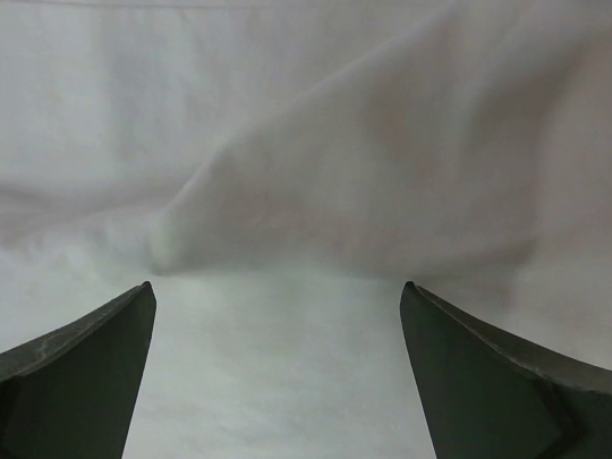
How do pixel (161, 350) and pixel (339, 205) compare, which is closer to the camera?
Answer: Pixel (339, 205)
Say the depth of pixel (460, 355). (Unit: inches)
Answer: 4.1 in
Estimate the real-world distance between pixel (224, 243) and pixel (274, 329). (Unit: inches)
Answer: 1.6 in
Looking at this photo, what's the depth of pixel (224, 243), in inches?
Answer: 6.6 in
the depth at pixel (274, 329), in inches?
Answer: 6.9 in
